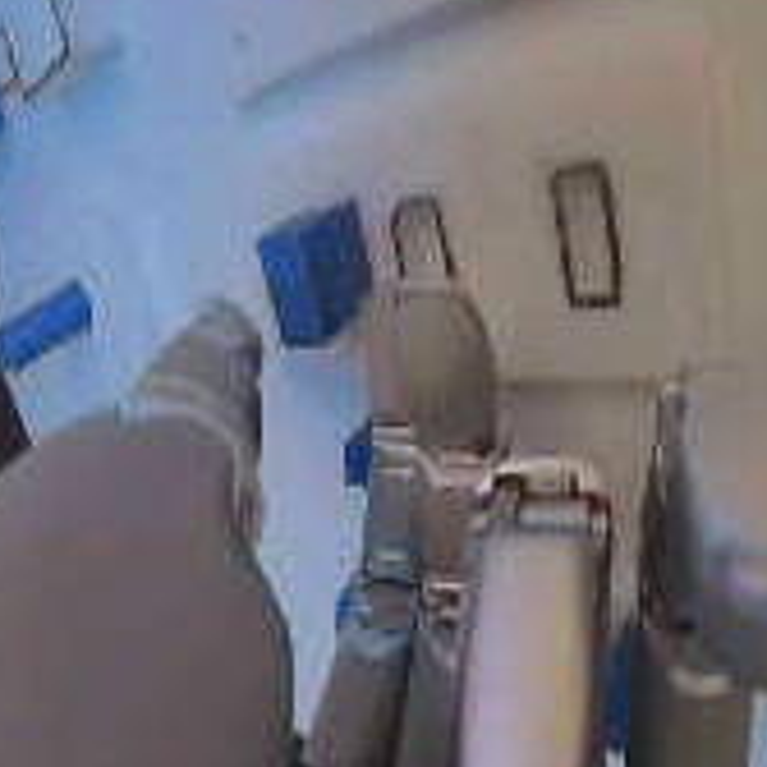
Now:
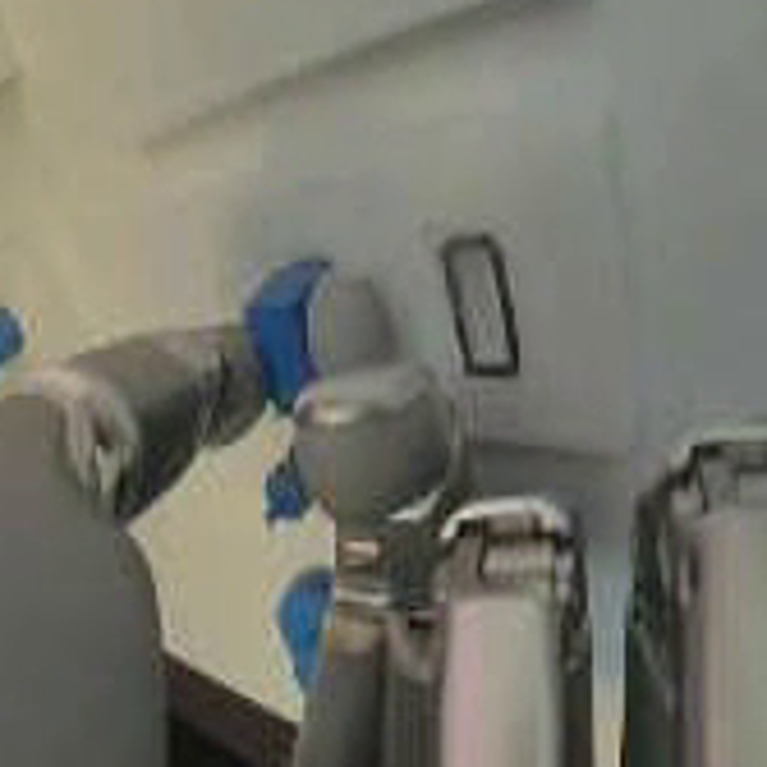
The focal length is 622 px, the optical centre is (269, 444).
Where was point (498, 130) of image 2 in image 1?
[604, 68]
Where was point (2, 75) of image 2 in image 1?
[108, 35]
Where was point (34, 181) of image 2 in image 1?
[124, 146]
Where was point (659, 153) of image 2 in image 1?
[747, 89]
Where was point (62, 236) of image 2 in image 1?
[147, 202]
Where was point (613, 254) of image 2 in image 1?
[708, 184]
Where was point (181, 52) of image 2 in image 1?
[302, 0]
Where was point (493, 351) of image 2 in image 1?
[596, 282]
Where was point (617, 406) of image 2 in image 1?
[710, 340]
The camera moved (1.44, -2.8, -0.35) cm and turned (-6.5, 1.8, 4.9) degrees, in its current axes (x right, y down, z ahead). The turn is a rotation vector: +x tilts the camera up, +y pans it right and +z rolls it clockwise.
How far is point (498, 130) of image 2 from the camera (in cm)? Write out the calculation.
In image 1: (604, 68)
Lens distortion: too large to triangulate
Estimated depth ≈ 9.2 cm
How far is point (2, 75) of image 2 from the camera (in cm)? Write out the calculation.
In image 1: (108, 35)
Lens distortion: too large to triangulate
Estimated depth ≈ 16.0 cm
